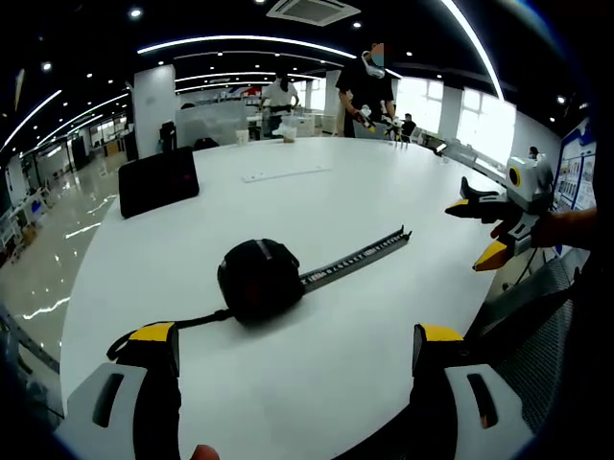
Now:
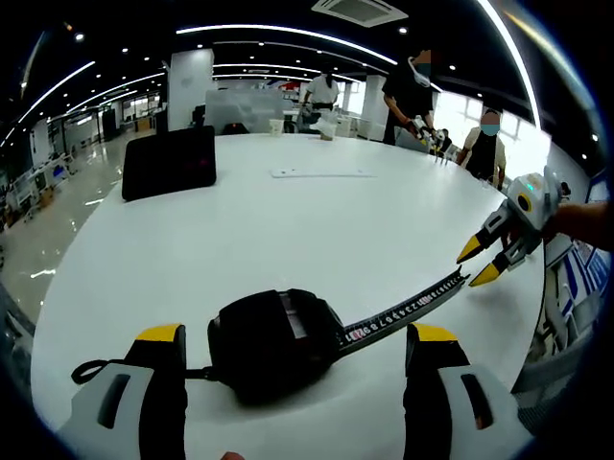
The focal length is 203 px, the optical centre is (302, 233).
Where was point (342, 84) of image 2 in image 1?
[303, 83]
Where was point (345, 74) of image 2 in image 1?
[305, 73]
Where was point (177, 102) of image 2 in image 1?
[144, 121]
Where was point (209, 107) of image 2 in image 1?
[179, 127]
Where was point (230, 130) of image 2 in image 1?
[201, 145]
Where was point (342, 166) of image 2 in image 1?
[302, 164]
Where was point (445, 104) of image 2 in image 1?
[406, 89]
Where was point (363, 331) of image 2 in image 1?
[321, 274]
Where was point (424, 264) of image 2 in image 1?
[372, 229]
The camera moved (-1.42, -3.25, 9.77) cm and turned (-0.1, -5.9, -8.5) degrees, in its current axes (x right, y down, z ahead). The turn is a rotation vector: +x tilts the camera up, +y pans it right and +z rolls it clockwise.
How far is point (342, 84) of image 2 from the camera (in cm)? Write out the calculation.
Match in image 1: (303, 83)
Lens distortion: too large to triangulate
Estimated depth ≈ 548.8 cm
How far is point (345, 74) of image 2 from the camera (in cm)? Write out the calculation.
Match in image 1: (305, 73)
Lens distortion: too large to triangulate
Estimated depth ≈ 513.4 cm
